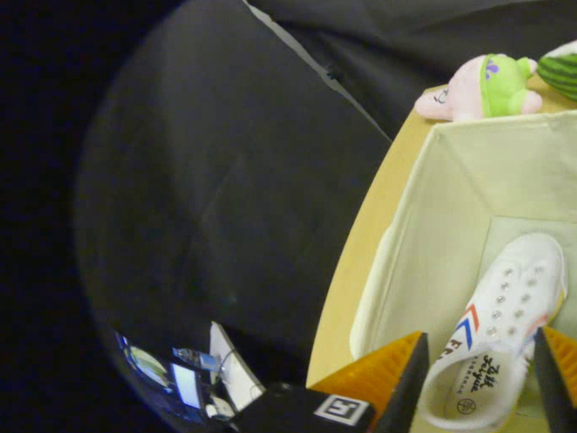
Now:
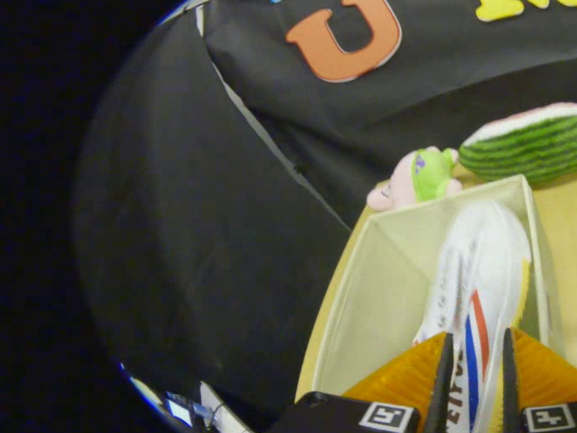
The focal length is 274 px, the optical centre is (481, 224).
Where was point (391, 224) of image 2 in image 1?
[462, 139]
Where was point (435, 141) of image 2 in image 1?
[507, 50]
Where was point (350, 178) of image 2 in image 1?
[394, 82]
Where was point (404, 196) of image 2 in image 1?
[466, 104]
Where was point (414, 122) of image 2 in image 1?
[481, 30]
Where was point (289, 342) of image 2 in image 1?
[311, 266]
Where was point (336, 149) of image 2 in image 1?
[380, 54]
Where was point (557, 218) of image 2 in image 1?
out of view
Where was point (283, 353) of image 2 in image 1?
[303, 279]
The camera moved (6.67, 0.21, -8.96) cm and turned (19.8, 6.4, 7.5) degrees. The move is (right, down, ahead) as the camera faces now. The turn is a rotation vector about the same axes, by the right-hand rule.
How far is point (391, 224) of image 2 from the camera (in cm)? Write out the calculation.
Match in image 1: (462, 139)
Lens distortion: too large to triangulate
Estimated depth ~ 32.8 cm
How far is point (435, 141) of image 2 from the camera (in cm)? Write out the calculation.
Match in image 1: (507, 50)
Lens distortion: too large to triangulate
Estimated depth ~ 73.5 cm
